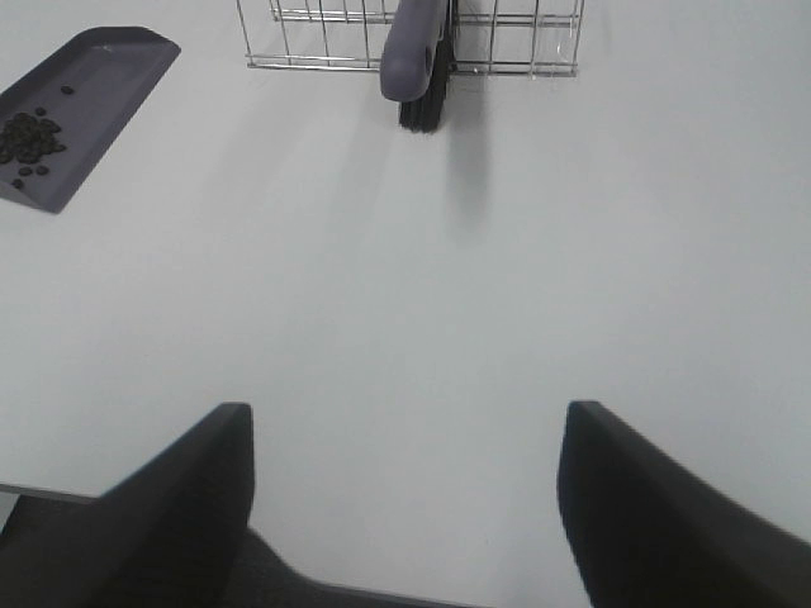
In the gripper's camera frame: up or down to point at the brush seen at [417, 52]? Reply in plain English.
Up.
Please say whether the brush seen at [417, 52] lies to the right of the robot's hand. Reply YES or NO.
YES.
